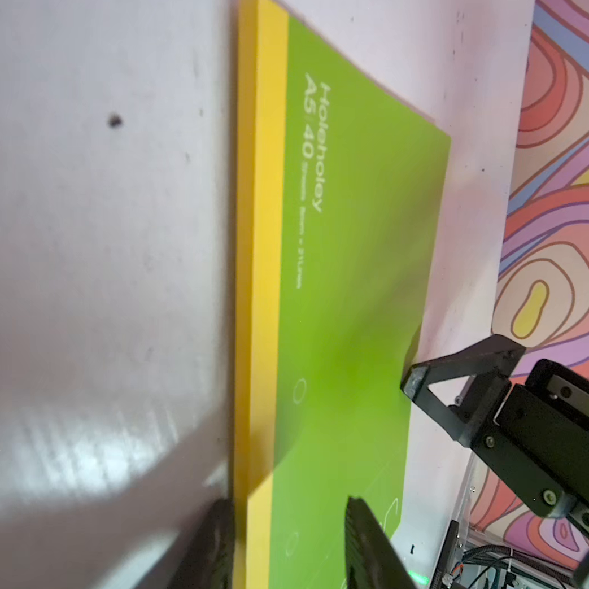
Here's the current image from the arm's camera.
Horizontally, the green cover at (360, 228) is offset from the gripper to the right.
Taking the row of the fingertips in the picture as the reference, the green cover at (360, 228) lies above it.
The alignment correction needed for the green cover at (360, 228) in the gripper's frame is 1 inch to the right and 2 inches up.
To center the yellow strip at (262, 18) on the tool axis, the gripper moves 0 inches to the left and 4 inches up.
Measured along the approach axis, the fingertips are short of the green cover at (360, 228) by 2 inches.
